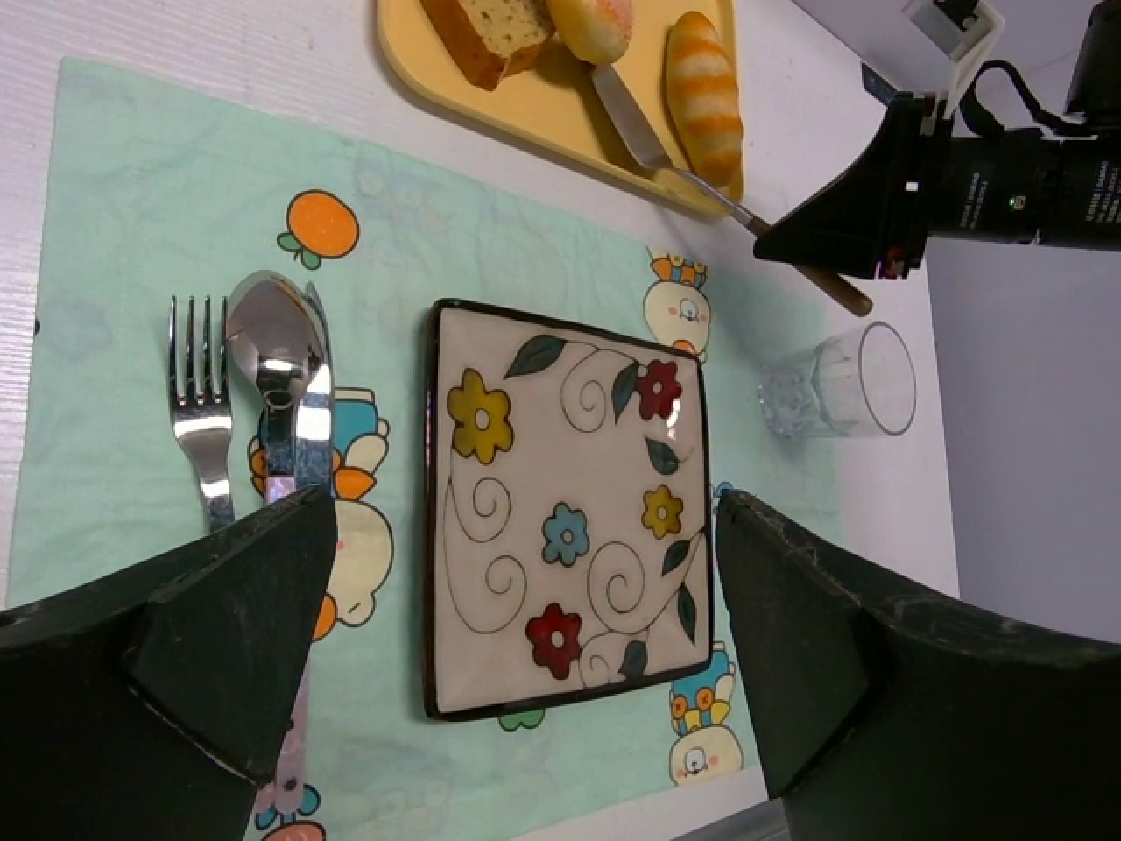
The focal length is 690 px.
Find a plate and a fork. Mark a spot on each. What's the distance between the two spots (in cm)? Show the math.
Plate: at (570, 573), depth ≈ 39.4 cm
Fork: at (200, 412), depth ≈ 28.9 cm
Offset across the image ≈ 18.3 cm
Depth offset = 39.4 − 28.9 = 10.5 cm
Distance = √(offset across the image² + depth offset²) = √(18.3² + 10.5²) = 21.1 cm
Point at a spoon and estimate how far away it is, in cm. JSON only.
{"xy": [274, 337], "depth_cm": 30.6}
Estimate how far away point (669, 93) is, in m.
0.50
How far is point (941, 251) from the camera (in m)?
0.82
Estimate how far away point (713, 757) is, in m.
0.46
